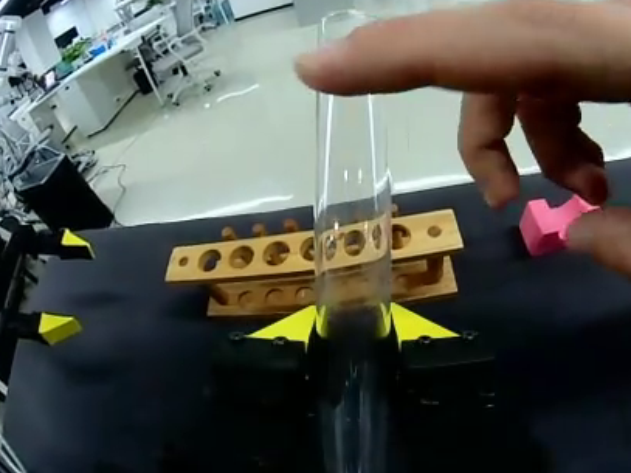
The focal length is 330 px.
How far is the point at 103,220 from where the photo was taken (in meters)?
1.780

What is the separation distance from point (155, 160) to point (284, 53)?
63.09 inches

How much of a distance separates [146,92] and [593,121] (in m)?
4.194

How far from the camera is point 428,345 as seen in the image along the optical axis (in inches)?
3.46

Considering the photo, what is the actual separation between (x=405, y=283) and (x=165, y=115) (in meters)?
2.953

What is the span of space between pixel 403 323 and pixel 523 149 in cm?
170.3

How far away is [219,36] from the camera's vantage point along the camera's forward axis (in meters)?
3.854

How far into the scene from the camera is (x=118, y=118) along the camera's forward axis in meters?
2.999

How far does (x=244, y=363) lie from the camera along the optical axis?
3.29 inches

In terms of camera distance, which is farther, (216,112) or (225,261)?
(216,112)

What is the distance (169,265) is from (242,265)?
0.068m

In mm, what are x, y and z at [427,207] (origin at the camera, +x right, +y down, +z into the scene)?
(119, -30, 336)

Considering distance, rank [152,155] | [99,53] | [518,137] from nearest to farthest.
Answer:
[518,137], [152,155], [99,53]

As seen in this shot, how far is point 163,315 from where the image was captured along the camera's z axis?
339mm

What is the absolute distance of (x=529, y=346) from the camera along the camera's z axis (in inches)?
8.68

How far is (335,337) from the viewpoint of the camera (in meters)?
0.103

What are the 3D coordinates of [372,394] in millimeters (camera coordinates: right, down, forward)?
(16, 50, 92)

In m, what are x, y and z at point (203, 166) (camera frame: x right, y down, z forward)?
(-0.698, -0.408, 1.915)

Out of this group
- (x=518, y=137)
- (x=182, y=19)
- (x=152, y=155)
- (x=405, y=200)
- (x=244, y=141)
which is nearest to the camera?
(x=405, y=200)

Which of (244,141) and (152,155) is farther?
(152,155)

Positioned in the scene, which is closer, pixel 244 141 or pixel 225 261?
pixel 225 261

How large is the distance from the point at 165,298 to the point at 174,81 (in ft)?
10.689

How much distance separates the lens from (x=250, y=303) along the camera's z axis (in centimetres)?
31.3
